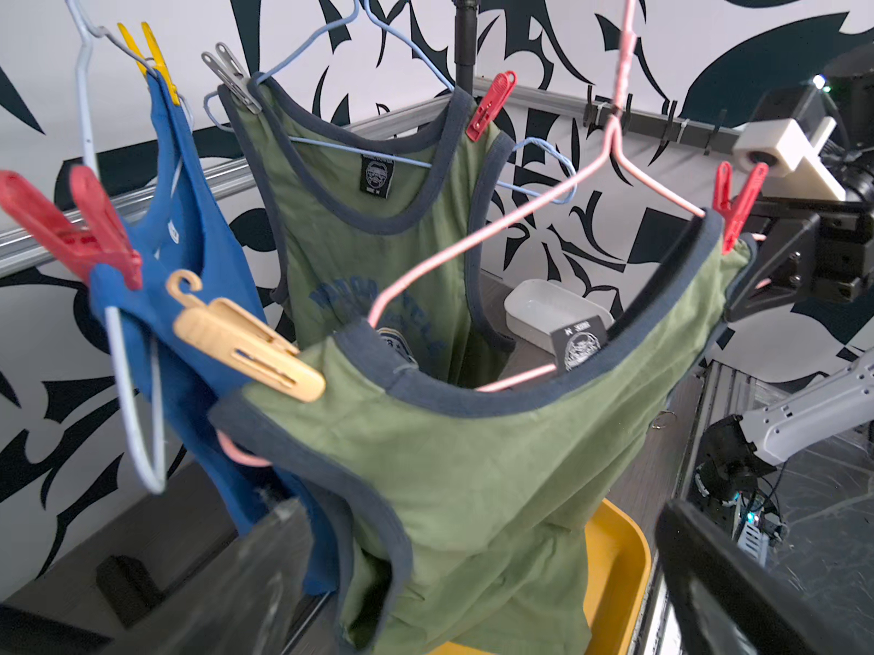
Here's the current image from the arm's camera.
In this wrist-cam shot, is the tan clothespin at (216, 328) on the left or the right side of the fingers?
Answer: Left
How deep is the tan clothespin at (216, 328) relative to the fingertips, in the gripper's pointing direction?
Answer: 6.5 cm
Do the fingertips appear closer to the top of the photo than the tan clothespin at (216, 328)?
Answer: No
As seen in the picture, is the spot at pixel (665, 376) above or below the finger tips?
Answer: Above
